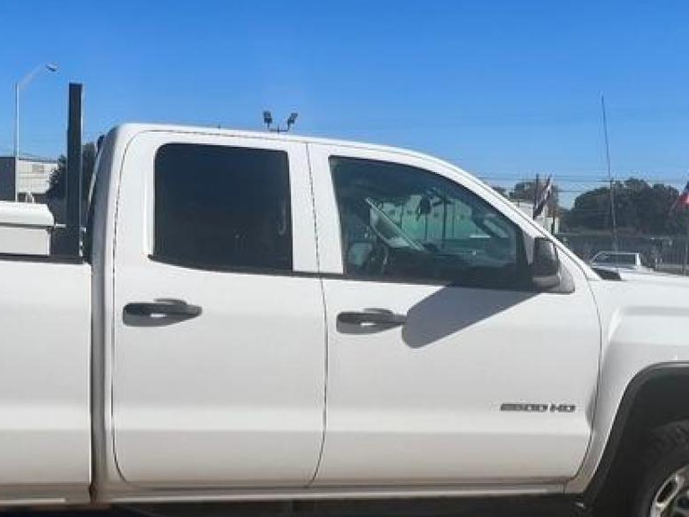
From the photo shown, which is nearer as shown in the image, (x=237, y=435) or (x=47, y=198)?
(x=237, y=435)

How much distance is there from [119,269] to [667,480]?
8.74 feet

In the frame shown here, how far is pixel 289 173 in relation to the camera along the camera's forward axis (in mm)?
3960

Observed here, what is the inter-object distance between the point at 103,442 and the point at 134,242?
0.79 meters

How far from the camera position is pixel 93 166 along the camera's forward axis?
416cm

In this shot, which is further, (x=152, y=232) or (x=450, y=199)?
(x=450, y=199)

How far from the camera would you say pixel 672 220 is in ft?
200

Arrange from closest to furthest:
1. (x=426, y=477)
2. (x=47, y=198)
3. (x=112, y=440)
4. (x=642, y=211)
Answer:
(x=112, y=440) < (x=426, y=477) < (x=47, y=198) < (x=642, y=211)

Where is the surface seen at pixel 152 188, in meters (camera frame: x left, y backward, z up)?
(0.77, -3.70, 0.28)

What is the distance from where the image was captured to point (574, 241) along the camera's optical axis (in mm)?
39798

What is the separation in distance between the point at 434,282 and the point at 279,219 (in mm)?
703

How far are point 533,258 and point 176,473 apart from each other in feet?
5.69

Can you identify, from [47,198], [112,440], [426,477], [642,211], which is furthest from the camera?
[642,211]

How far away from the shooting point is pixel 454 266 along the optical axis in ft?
13.6

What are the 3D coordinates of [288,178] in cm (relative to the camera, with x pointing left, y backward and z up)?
(25, -395, 33)

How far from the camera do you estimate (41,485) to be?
340 cm

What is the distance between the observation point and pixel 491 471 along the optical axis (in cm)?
416

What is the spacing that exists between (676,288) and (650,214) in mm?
64447

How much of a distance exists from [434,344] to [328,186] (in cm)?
78

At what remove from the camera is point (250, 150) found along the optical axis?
3932 mm

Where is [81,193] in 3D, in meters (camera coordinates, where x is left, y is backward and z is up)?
(1.14, -3.93, 0.29)

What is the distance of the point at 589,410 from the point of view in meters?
4.29

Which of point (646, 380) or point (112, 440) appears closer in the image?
point (112, 440)
